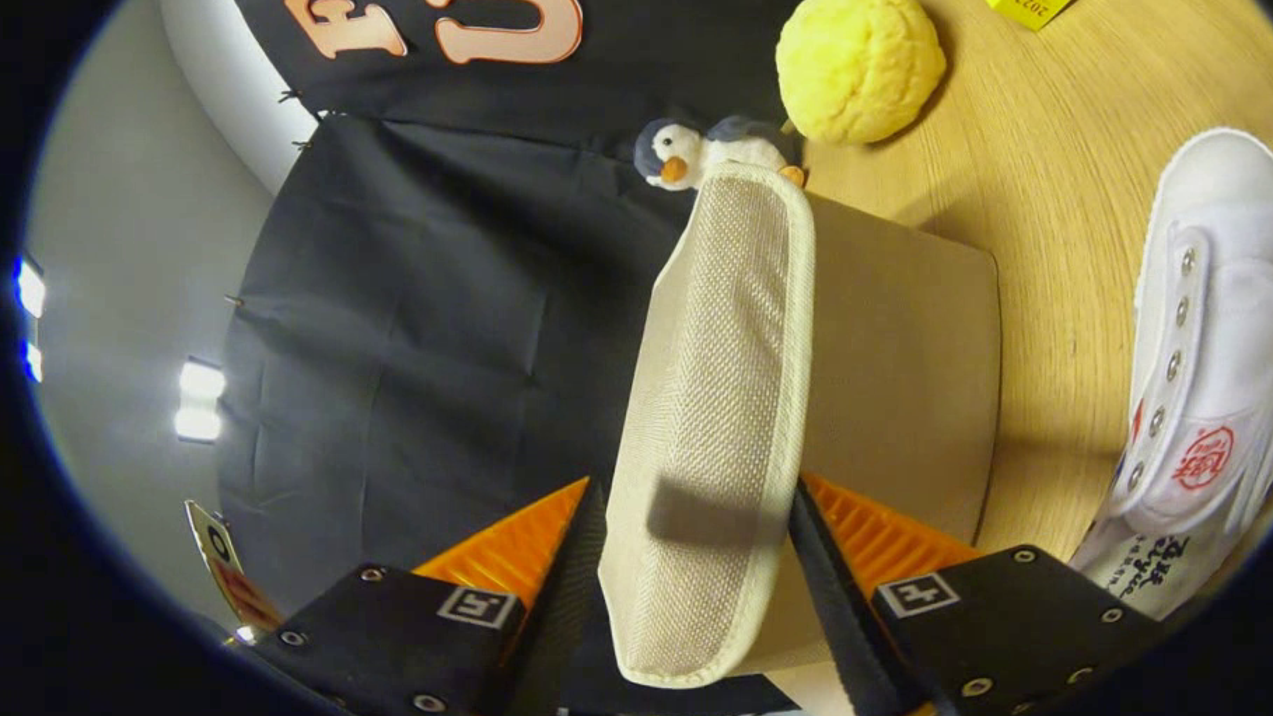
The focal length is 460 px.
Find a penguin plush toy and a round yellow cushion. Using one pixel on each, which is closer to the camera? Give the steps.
Penguin plush toy: pixel (681, 153), depth: about 53.9 cm
Round yellow cushion: pixel (861, 59), depth: about 26.8 cm
Depths: 26.8 < 53.9
Closer to the camera: round yellow cushion
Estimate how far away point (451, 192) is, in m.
1.020
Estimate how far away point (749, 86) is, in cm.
74.1
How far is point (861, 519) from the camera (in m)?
0.102
